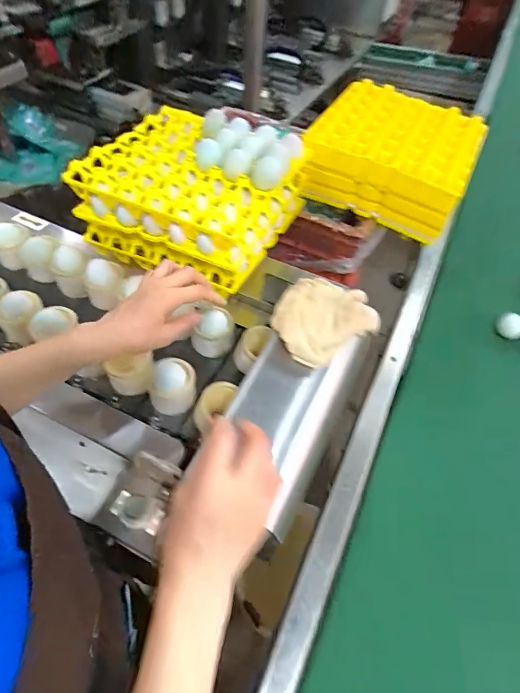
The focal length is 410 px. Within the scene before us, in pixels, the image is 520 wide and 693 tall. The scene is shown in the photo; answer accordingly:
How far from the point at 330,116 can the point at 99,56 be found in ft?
3.702

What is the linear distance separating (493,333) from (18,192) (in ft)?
5.177

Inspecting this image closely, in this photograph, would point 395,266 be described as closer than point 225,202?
No

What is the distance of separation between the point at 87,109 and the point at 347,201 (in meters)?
1.295

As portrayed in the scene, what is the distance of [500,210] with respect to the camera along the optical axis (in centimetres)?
112.9

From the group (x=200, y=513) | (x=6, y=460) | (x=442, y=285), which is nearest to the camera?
(x=6, y=460)

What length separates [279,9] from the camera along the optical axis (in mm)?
2156

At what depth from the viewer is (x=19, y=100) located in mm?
1530

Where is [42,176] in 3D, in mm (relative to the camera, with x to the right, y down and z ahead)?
(-759, -593, 1423)

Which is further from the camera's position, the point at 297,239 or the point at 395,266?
the point at 395,266

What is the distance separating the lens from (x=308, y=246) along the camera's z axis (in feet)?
2.683

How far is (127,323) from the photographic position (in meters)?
0.431

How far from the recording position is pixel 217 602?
317 millimetres

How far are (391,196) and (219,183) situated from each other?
315mm

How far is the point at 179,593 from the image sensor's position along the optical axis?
30.9 cm

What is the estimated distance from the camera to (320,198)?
798mm

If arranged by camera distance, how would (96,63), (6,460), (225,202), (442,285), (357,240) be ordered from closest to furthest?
(6,460) → (225,202) → (357,240) → (442,285) → (96,63)

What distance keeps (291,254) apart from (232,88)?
1.127 metres

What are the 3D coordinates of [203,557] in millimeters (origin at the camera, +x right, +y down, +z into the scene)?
(-44, 164, 317)

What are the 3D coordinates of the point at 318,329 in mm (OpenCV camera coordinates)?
(72, -21, 501)

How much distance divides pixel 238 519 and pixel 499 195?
1.226m

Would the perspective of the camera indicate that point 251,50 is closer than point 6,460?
No

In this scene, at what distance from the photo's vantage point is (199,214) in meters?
0.579
